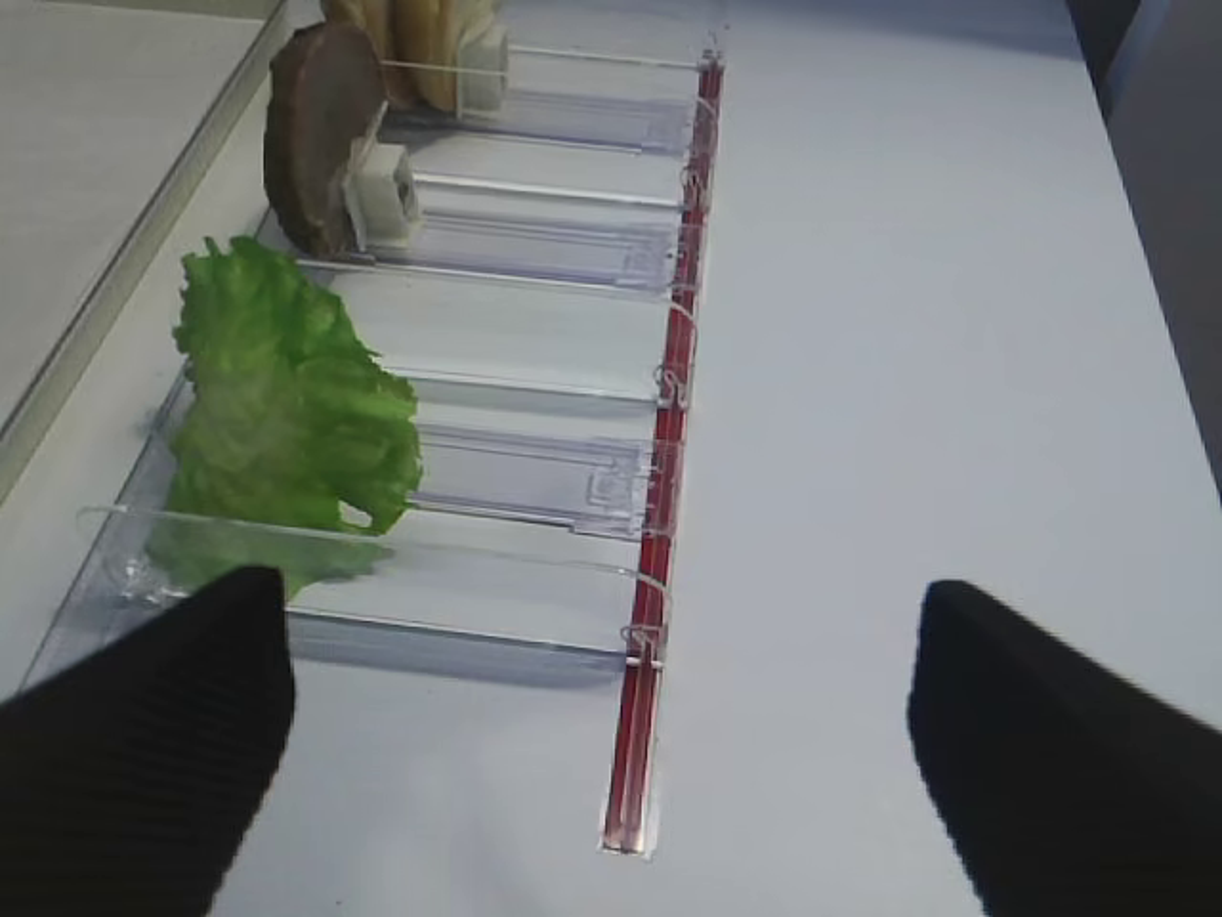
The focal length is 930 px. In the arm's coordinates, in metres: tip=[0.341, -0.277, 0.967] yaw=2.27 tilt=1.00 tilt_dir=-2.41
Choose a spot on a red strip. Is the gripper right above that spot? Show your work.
Red strip: at (642, 679)
Where the gripper would land: (645, 875)
Offset right in the image ≈ 0.000 m
Offset up in the image ≈ 0.056 m
Image right, in the arm's axes = (cos(yaw), sin(yaw)) = (cos(2.27), sin(2.27)) = (-0.644, 0.765)
Image up, in the arm's axes = (-sin(yaw), cos(yaw)) = (-0.765, -0.644)
Move = offset right · image right + offset up · image up = 0.000 · (-0.644, 0.765) + 0.056 · (-0.765, -0.644) = (-0.043, -0.036) m
Target = tip + move = (0.341, -0.277) + (-0.043, -0.036) = (0.298, -0.313) m
Distance to move = √((-0.043)² + (-0.036)²) = 0.056 m
Lined up (within 0.02 m)? 0.056 ≥ 0.02, so no
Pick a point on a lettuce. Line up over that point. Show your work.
Lettuce: at (294, 434)
Where the gripper would land: (645, 875)
Offset right in the image ≈ -0.103 m
Offset up in the image ≈ 0.112 m
Image right, in the arm's axes = (cos(yaw), sin(yaw)) = (cos(2.27), sin(2.27)) = (-0.644, 0.765)
Image up, in the arm's axes = (-sin(yaw), cos(yaw)) = (-0.765, -0.644)
Move = offset right · image right + offset up · image up = -0.103 · (-0.644, 0.765) + 0.112 · (-0.765, -0.644) = (-0.019, -0.151) m
Target = tip + move = (0.341, -0.277) + (-0.019, -0.151) = (0.322, -0.428) m
Distance to move = √((-0.019)² + (-0.151)²) = 0.152 m
Lined up already (within 0.02 m)? 0.152 ≥ 0.02, so no
